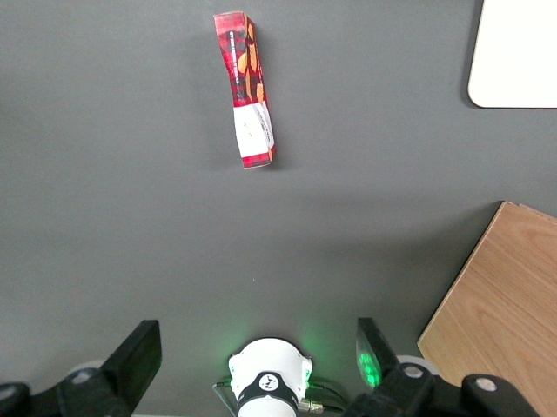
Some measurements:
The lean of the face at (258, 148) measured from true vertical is 81 deg.
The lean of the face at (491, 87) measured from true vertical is 88 deg.
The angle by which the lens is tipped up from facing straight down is 20 deg.
